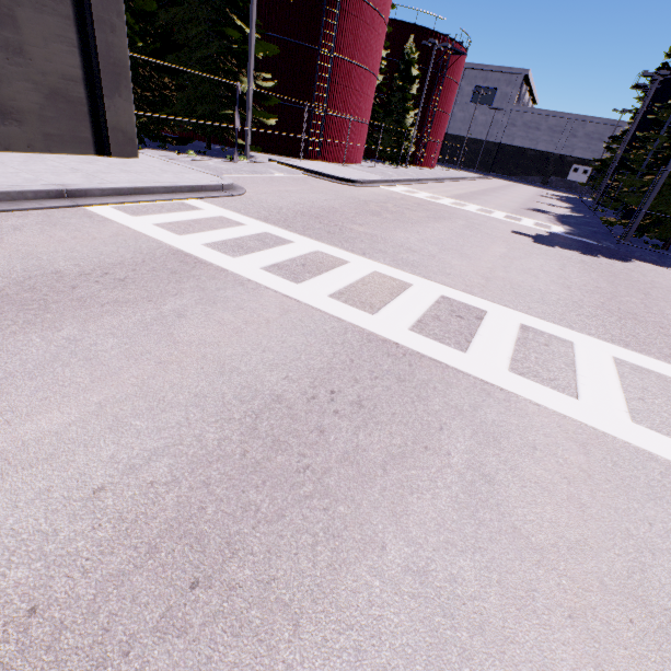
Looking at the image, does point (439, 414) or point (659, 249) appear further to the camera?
point (659, 249)

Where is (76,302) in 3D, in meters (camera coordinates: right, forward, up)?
(-3.07, 4.18, 0.39)

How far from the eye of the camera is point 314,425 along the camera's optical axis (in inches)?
124

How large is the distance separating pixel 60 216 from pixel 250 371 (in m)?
5.80

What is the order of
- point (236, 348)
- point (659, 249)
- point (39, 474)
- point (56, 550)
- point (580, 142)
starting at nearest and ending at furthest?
1. point (56, 550)
2. point (39, 474)
3. point (236, 348)
4. point (659, 249)
5. point (580, 142)

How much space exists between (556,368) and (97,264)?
6.70 m

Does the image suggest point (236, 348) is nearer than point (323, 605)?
No

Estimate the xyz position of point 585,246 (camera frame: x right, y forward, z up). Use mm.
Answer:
(10034, 13924, 3573)

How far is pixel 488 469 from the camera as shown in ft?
9.99

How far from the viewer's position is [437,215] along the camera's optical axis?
14.3 meters

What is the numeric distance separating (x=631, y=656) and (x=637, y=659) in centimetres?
3

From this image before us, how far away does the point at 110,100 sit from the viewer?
10.5 m

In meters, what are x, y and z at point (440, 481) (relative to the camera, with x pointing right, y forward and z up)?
(0.86, 2.85, -1.18)

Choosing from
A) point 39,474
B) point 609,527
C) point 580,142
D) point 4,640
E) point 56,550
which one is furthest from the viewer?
point 580,142

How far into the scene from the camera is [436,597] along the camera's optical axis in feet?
6.92

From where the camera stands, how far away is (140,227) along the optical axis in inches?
269

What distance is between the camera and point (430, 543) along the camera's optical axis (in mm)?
2388

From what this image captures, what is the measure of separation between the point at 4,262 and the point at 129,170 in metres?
6.59

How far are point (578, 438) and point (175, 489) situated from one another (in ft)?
12.5

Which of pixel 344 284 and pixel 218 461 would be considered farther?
pixel 344 284

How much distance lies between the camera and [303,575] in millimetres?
2093

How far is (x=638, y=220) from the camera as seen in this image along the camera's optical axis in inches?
600

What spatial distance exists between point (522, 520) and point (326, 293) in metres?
3.95
